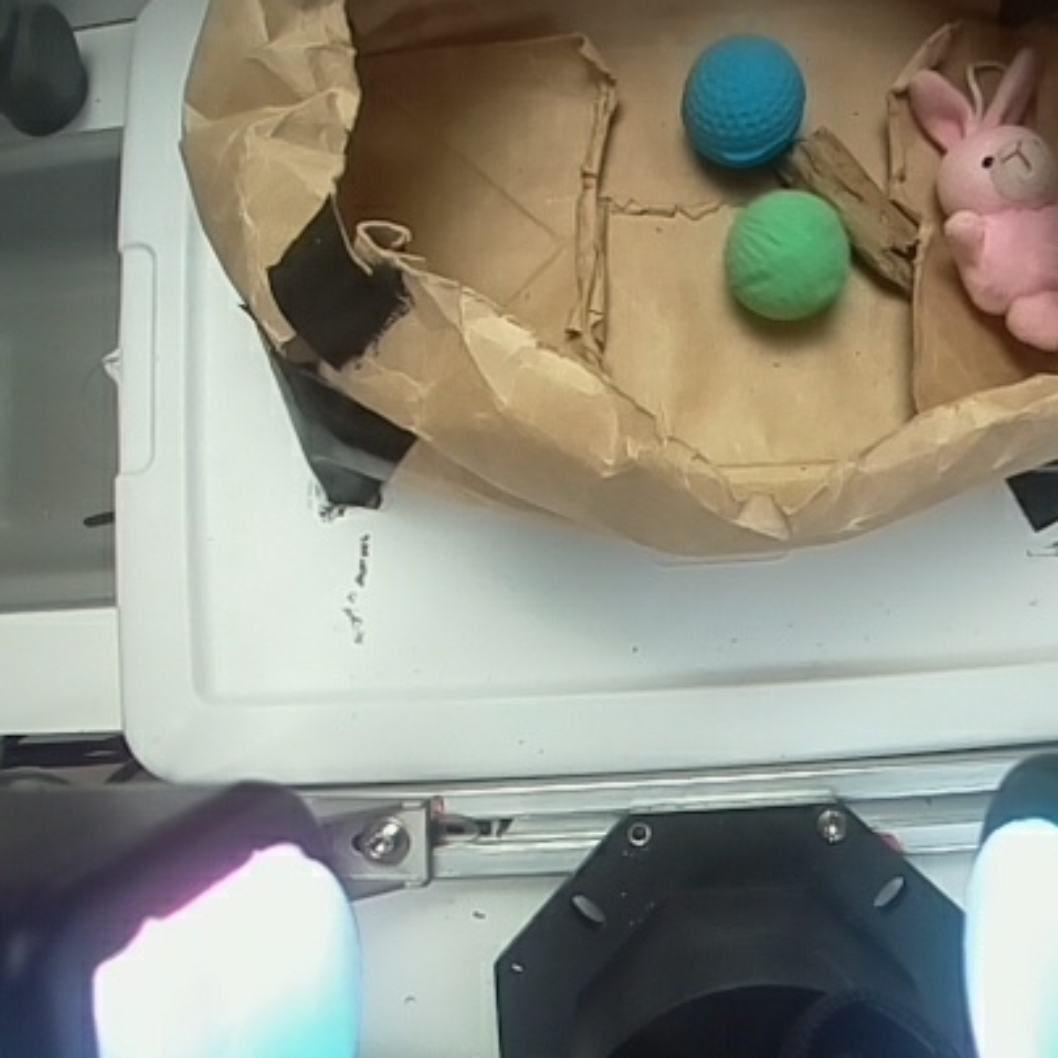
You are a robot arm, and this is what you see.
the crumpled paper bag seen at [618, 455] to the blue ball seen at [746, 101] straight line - 155 mm.
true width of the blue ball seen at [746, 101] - 38 mm.
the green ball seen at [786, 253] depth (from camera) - 271 mm.
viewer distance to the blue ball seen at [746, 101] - 262 mm.
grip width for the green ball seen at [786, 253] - 40 mm.
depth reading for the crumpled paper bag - 169 mm.
